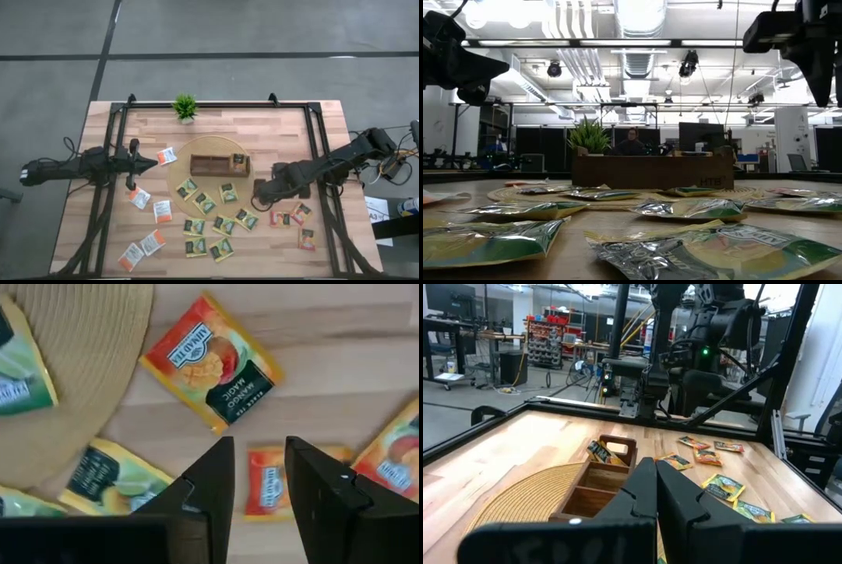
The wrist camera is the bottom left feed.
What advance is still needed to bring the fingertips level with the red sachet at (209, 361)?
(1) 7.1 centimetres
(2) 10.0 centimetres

(2)

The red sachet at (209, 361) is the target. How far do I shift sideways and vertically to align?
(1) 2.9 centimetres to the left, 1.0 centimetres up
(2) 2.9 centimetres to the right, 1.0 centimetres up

(1)

